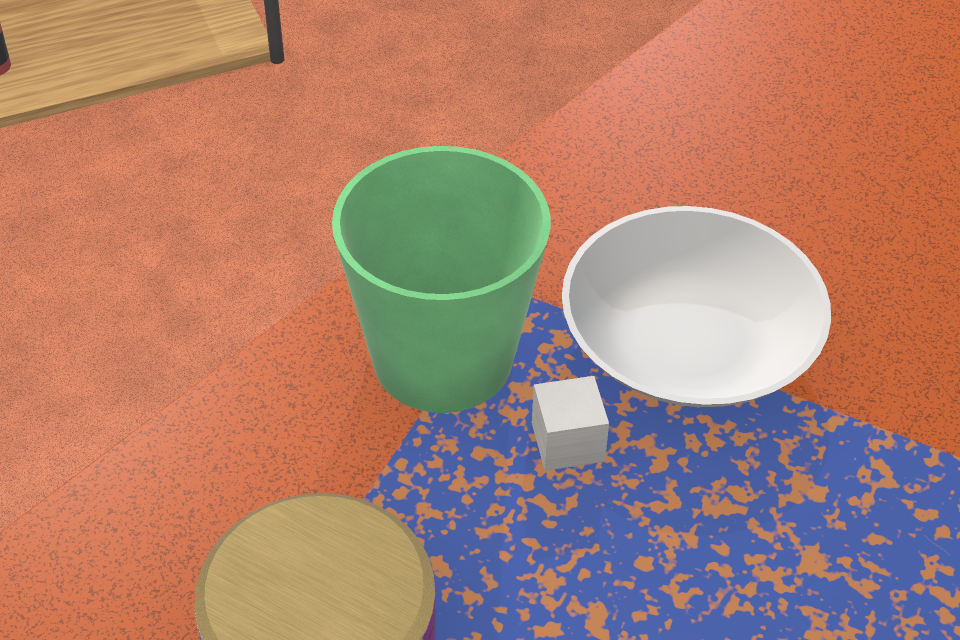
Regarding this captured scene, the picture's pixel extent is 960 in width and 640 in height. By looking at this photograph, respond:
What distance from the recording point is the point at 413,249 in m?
0.682

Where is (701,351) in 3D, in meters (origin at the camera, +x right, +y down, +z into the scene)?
(0.094, 0.013, 0.689)

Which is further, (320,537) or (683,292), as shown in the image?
(683,292)

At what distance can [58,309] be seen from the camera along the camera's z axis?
1919 millimetres

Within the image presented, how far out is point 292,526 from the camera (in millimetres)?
590

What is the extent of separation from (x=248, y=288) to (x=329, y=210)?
0.527 feet

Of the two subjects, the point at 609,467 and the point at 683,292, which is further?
the point at 683,292

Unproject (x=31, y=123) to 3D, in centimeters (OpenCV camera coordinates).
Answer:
(-58.9, -25.8, 213.7)

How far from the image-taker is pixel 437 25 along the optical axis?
2.283 metres

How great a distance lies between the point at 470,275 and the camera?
0.691 m

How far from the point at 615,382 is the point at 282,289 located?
1.297 metres

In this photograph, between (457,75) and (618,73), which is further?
(457,75)

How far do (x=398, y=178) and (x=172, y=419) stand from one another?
136mm

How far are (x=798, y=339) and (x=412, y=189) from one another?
17.3cm

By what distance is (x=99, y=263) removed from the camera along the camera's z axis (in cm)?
197.0

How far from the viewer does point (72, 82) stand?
85.38 inches

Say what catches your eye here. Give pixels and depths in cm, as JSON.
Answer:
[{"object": "cube", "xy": [569, 423], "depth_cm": 63.6}]

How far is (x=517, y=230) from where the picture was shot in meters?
0.658
